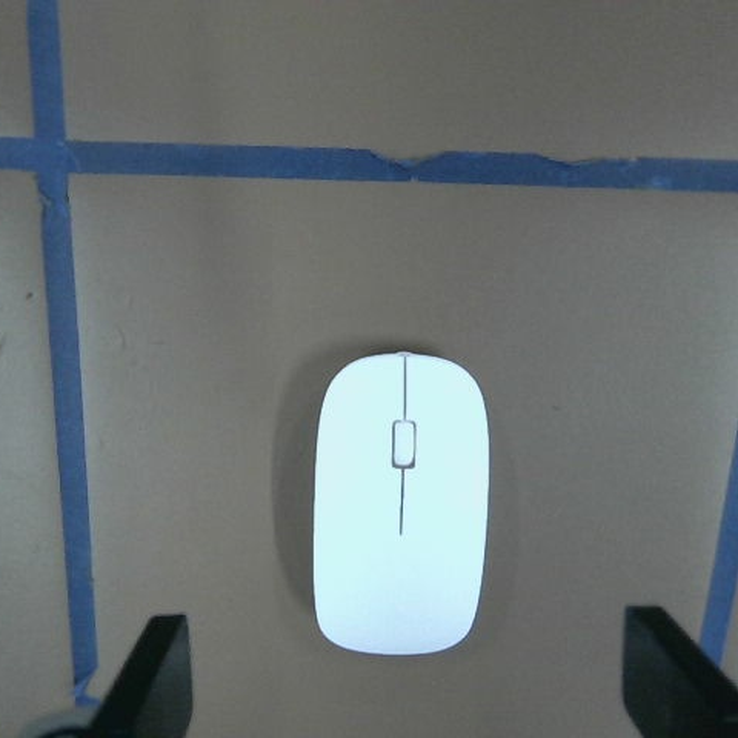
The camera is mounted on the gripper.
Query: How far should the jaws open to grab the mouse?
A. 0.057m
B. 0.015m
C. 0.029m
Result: A
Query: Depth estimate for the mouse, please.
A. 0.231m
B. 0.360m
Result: A
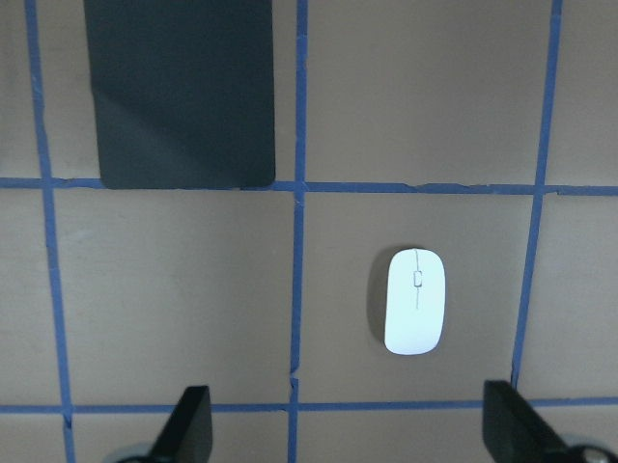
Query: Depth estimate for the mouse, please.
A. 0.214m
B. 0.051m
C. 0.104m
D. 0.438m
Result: D
